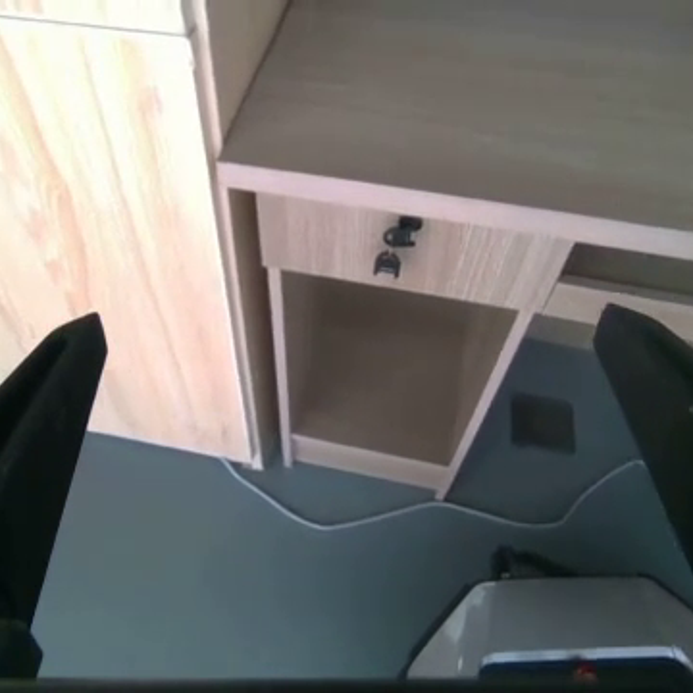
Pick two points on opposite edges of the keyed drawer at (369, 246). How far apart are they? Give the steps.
True size ≈ 29.1 cm
Edges: (261, 229), (556, 277)
Size in pixels = √((556 - 261)² + (277 - 229)²) = 299 px
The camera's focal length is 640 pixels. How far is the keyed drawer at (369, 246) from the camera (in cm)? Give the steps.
Depth = focal length · true size / size in pixels = 640 · 29.1 / 299 = 62.3 cm
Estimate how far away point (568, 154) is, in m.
0.57
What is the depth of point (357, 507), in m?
1.13
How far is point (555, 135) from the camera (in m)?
0.58
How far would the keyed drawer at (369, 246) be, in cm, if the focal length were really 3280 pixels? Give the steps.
Depth = focal length · true size / size in pixels = 3280 · 29.1 / 299 = 319.2 cm
